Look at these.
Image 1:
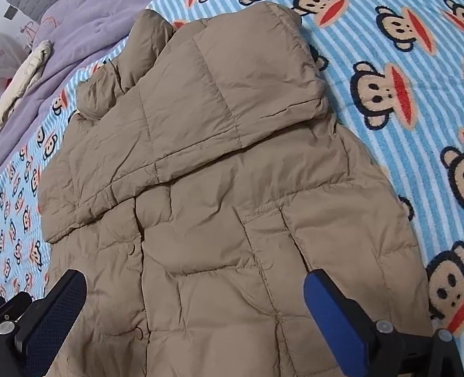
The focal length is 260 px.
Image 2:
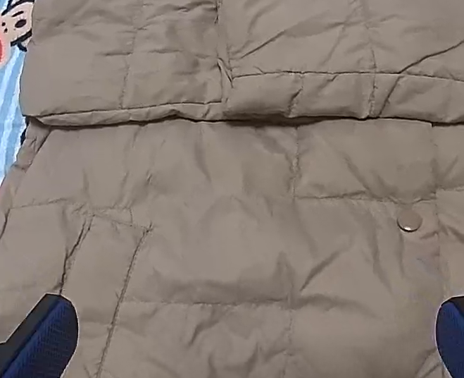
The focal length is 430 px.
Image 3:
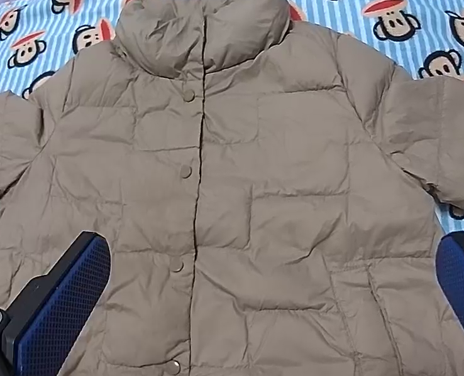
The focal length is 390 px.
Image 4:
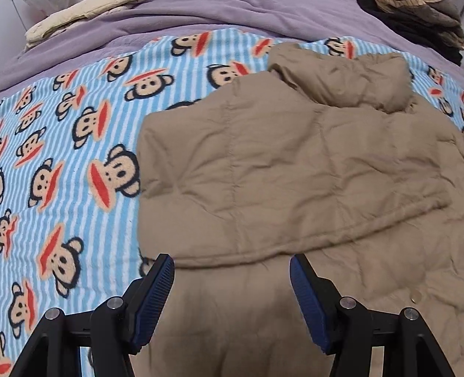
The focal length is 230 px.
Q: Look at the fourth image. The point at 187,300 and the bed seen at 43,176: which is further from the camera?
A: The bed seen at 43,176.
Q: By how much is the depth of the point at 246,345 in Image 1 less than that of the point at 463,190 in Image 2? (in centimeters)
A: 6.0 centimeters.
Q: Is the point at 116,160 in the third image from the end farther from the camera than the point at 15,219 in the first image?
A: No.
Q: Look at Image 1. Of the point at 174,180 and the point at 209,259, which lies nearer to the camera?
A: The point at 209,259.
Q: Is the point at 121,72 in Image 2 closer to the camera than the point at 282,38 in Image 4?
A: Yes.
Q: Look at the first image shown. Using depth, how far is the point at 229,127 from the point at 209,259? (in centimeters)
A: 12.6 centimeters.
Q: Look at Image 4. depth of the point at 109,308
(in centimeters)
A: 6.7 centimeters.
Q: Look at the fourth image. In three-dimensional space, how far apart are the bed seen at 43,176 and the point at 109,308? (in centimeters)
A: 29.6 centimeters.
